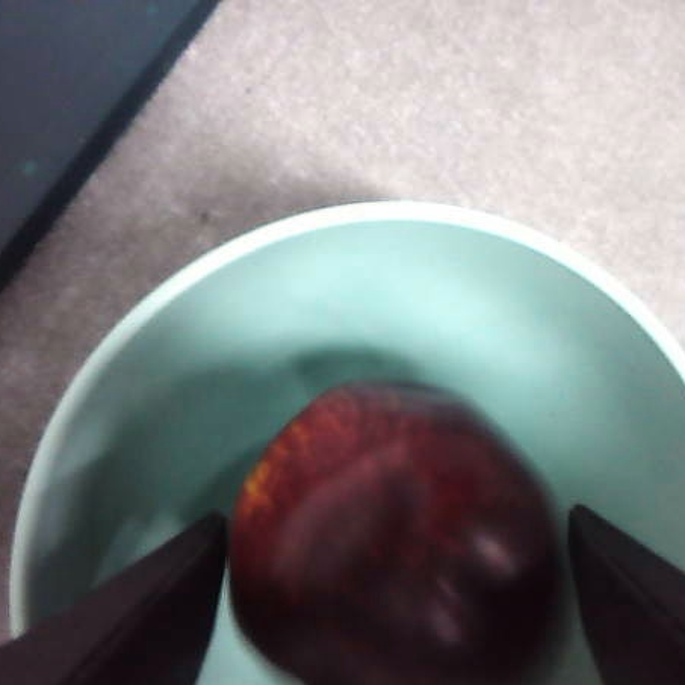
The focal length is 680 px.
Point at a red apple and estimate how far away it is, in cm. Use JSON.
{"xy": [393, 540], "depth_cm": 9.4}
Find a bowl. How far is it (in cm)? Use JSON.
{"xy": [454, 298], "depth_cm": 14.4}
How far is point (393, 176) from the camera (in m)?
0.179
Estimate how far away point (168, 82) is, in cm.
17.4
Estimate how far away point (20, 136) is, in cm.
16.4
